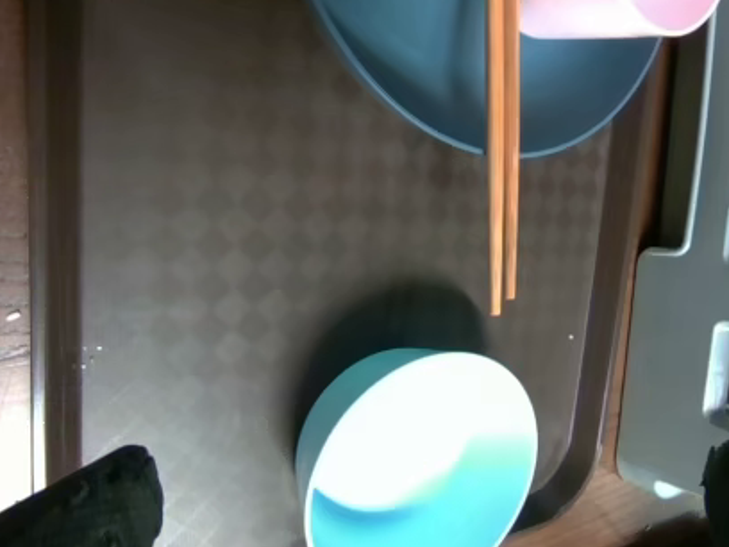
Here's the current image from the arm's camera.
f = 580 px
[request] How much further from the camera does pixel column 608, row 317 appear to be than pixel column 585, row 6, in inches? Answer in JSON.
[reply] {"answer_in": 4.6}
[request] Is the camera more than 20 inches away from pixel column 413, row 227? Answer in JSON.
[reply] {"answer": false}
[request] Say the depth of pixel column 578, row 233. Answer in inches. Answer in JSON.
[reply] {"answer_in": 13.0}
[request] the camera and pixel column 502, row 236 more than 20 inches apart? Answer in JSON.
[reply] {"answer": false}
